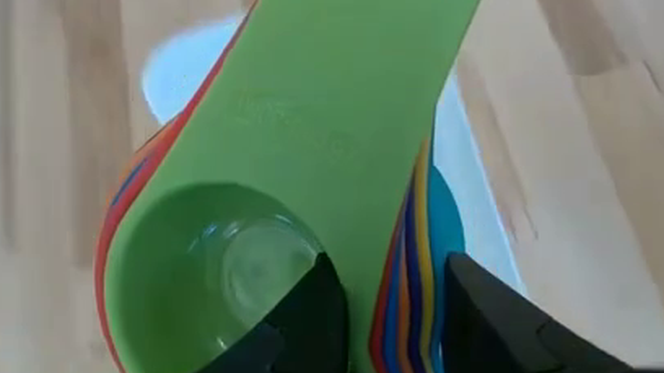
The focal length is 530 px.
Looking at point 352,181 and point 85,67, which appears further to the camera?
point 85,67

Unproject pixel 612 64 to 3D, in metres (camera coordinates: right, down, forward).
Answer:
(0.155, -0.067, 0.288)

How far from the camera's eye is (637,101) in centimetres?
27.8

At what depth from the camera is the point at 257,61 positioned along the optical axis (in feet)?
0.34

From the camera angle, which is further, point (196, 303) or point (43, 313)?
point (43, 313)

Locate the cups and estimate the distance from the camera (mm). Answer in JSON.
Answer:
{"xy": [197, 259], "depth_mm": 115}

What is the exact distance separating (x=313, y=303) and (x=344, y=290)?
1.1 cm

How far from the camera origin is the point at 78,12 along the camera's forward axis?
0.40 meters

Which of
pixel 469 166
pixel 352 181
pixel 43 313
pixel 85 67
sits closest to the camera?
pixel 352 181

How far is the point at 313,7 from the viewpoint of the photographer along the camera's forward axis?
105mm

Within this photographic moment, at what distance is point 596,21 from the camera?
0.975 feet

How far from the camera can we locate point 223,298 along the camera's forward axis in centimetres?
11.6

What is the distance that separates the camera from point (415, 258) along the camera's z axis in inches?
3.79

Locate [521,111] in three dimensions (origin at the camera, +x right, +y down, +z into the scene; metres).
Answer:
(0.106, -0.042, 0.293)

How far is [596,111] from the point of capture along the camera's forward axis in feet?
0.93

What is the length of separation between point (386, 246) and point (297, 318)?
0.95 inches

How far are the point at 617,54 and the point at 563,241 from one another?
0.364ft

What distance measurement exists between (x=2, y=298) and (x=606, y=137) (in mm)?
382
